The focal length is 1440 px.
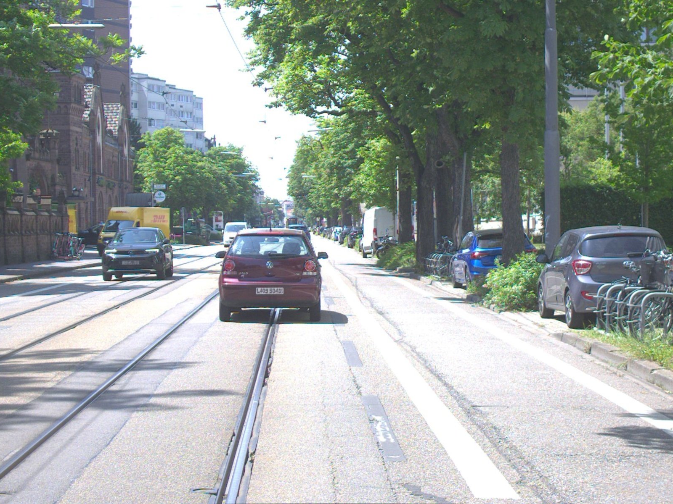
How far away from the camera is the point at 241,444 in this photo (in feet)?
33.8

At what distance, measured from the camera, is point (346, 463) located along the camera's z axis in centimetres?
943

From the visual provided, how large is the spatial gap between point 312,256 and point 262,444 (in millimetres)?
11709

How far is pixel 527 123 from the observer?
93.2ft

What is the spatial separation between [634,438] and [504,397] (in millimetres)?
2328

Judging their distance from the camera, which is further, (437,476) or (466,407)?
(466,407)

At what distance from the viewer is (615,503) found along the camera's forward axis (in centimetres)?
816

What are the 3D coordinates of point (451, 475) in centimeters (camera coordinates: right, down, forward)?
(71, 138, 895)

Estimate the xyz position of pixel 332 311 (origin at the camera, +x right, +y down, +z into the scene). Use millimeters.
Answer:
(-66, 1026, 24983)

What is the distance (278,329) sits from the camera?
2067 centimetres

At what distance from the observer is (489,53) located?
28.3 m

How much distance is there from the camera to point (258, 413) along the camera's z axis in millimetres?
11934

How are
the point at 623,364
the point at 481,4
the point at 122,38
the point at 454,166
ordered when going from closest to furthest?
the point at 623,364 → the point at 481,4 → the point at 454,166 → the point at 122,38

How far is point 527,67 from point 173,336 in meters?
11.2

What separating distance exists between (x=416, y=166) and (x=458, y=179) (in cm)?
1410

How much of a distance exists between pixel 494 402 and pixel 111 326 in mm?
10063

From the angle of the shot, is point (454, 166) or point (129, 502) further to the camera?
point (454, 166)

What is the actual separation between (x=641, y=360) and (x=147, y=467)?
793 centimetres

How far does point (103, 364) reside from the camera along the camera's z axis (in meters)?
15.7

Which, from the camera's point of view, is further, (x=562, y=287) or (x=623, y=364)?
(x=562, y=287)

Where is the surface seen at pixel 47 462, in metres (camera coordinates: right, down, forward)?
(-1.89, 1.38, 9.45)

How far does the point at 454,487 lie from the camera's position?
858cm

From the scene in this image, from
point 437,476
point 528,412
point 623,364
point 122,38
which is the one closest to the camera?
point 437,476
